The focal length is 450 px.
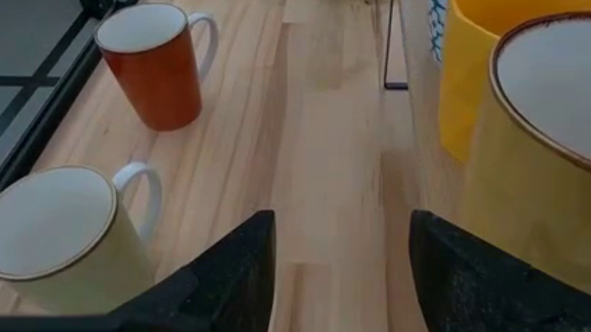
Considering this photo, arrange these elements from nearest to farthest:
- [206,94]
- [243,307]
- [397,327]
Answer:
1. [243,307]
2. [397,327]
3. [206,94]

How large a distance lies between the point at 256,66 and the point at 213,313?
1.849 ft

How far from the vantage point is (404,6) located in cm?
40.9

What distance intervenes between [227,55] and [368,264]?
36.3 centimetres

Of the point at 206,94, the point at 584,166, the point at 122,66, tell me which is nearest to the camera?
the point at 584,166

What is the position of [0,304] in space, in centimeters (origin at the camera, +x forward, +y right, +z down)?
(40.6, -26.0, 12.2)

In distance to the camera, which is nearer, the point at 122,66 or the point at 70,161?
the point at 122,66

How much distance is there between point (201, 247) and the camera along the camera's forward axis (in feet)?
1.403

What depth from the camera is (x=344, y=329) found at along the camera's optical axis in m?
0.367

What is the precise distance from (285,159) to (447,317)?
410mm

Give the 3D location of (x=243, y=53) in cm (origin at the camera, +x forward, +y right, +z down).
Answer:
(62.3, -7.1, -15.5)

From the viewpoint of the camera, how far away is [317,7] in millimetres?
686

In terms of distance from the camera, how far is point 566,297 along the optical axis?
0.211 ft

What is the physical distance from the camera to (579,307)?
0.062 meters

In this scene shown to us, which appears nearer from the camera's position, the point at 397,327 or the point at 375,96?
the point at 397,327

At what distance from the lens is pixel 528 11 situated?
0.257 meters

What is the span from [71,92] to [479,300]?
615mm

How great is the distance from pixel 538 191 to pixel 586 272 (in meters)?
0.040

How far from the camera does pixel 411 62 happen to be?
356 mm

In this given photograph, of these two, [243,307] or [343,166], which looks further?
[343,166]

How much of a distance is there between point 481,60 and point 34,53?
2.483 meters

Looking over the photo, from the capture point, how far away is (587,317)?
0.192 ft

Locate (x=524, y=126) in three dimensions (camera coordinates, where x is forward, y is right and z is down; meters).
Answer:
(0.135, 0.070, -0.012)
